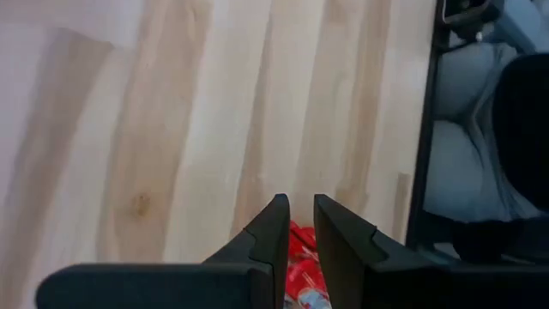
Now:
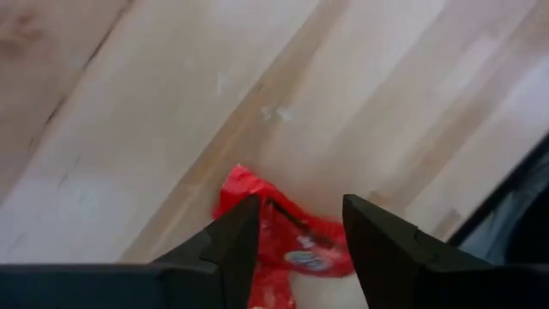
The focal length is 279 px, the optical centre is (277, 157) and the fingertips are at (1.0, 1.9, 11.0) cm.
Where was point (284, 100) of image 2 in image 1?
[258, 169]
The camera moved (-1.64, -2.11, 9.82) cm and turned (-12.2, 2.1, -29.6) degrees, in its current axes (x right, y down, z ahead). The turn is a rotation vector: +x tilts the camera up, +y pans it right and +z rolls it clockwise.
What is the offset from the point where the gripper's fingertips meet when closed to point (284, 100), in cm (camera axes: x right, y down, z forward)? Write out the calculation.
In image 1: (258, 169)
Lens distortion: small
Without the rotation = (258, 169) rotated by (12.2, -2.1, 29.6) degrees = (259, 98)
Disparity in x = 259 - 284 = -25 px
Pixels from centre = 259 - 277 = -18 px
Depth = (focal length * move right - pixels from centre * move ahead) / disparity = (279 * (-1.64) - (-18) * 9.82) / (-25) = (-457.56 - (-176.76)) / (-25) = -280.8 / (-25) = 11.2 cm
Right of the camera = (x - centre x) * depth / focal length = (284 - 277) * 11.2 / 279 = 0.3 cm
Down from the camera = (y - centre y) * depth / focal length = (100 - 157) * 11.2 / 279 = -2.3 cm
From the fingertips = (right, down, depth) - fingertips = (0.3, -2.3, 11.2) - (1.0, 1.9, 11.0) = (-0.7, -4.2, 0.2) cm
Would closing now pinch that exact spot? no
